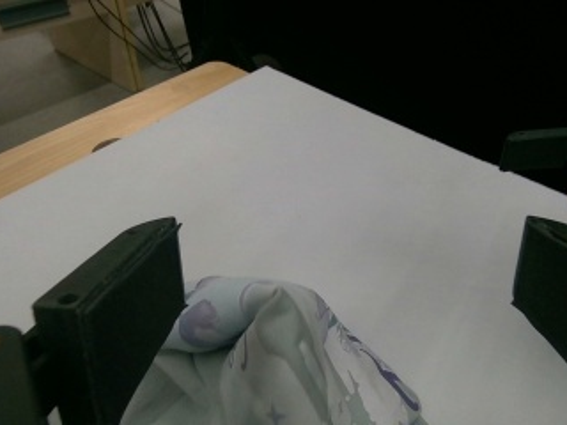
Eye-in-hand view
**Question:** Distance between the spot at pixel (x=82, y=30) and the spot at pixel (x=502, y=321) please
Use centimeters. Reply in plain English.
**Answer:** The distance separating the spot at pixel (x=82, y=30) and the spot at pixel (x=502, y=321) is roughly 175.8 cm.

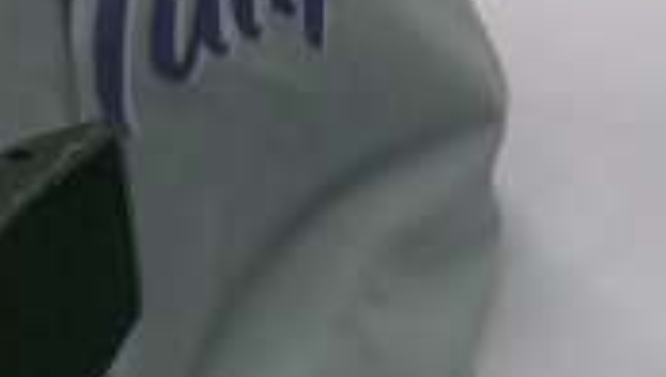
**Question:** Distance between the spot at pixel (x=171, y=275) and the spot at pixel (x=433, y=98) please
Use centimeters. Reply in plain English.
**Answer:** The distance separating the spot at pixel (x=171, y=275) and the spot at pixel (x=433, y=98) is roughly 7.8 cm.

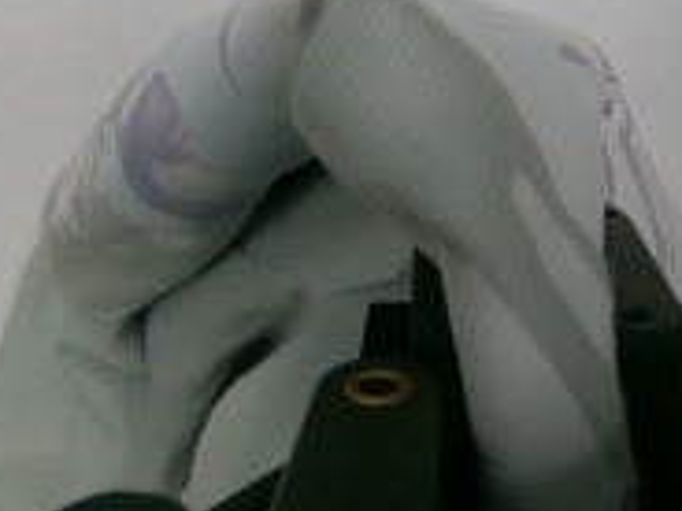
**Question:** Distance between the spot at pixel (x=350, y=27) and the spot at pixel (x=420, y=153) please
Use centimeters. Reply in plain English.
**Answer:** The distance separating the spot at pixel (x=350, y=27) and the spot at pixel (x=420, y=153) is roughly 1.3 cm.

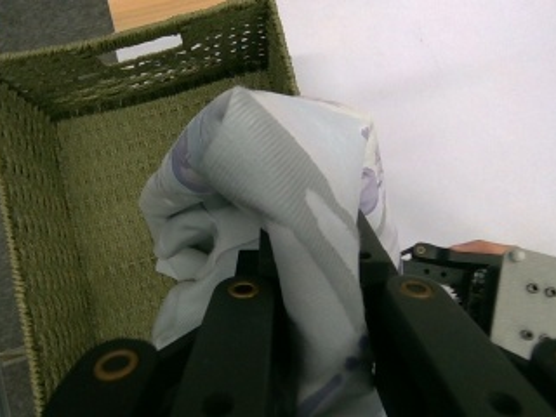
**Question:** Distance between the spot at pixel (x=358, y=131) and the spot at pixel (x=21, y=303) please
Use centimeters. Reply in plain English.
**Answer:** The distance separating the spot at pixel (x=358, y=131) and the spot at pixel (x=21, y=303) is roughly 30.4 cm.

